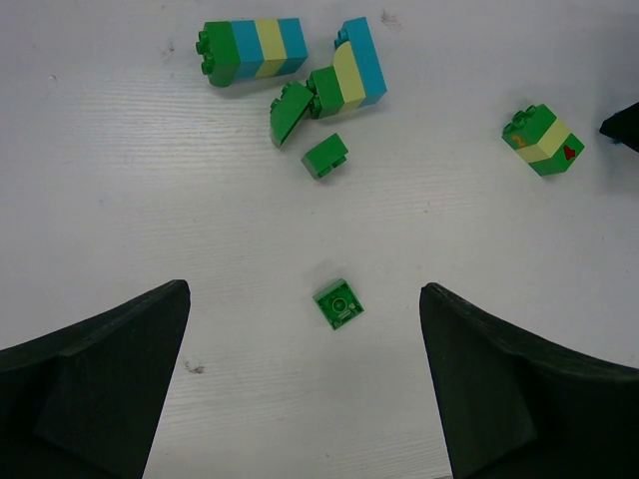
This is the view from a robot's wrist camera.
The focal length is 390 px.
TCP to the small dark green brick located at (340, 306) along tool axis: 93 mm
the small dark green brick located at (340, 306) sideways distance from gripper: 27 mm right
